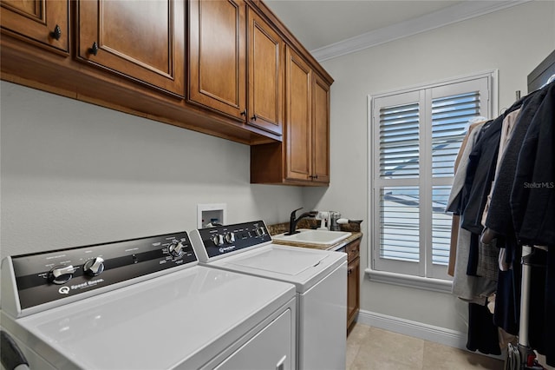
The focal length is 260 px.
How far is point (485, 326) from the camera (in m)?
1.886
